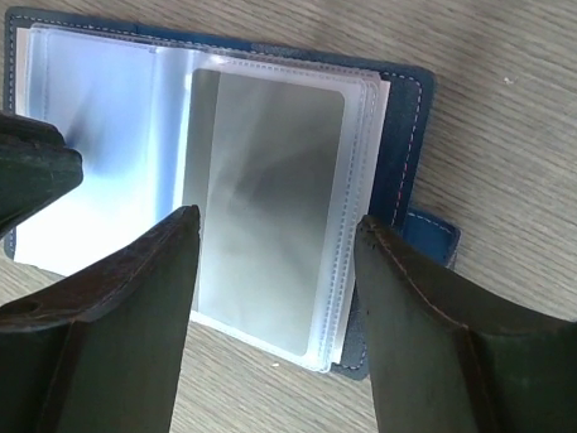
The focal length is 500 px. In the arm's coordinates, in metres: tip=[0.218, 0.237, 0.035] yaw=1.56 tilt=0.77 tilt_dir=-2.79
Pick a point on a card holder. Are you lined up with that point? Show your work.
Card holder: pixel (409, 85)
Spot straight below the gripper: (282, 217)
Error right in the image ~ 0.036 m
Error up in the image ~ 0.041 m
Image right, in the arm's axes = (cos(yaw), sin(yaw)) = (cos(1.56), sin(1.56)) = (0.011, 1.000)
Image up, in the arm's axes = (-sin(yaw), cos(yaw)) = (-1.000, 0.011)
Move = error right * image right + error up * image up = 0.036 * (0.011, 1.000) + 0.041 * (-1.000, 0.011) = (-0.041, 0.036) m
New position = tip + move = (0.218, 0.237) + (-0.041, 0.036) = (0.177, 0.273) m
Distance to move = sqrt((-0.041)**2 + 0.036**2) = 0.055 m
Lined up (within 0.02 m)? 0.055 >= 0.02, so no
